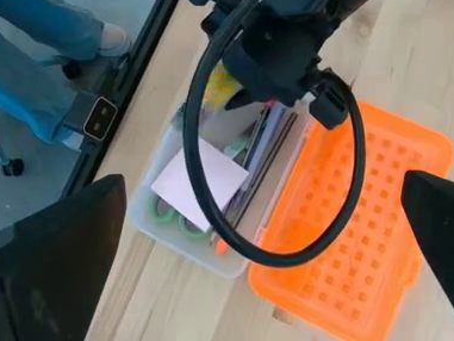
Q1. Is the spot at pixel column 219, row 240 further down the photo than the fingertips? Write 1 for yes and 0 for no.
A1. 1

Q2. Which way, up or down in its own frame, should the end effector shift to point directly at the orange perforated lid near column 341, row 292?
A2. down

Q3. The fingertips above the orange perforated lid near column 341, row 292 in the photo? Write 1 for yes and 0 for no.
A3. 1

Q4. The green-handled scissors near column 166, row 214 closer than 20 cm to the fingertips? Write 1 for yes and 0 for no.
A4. 0

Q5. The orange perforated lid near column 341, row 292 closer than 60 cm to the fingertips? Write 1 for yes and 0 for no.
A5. 1

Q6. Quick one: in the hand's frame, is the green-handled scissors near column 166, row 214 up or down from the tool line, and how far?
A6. down by 17.6 cm

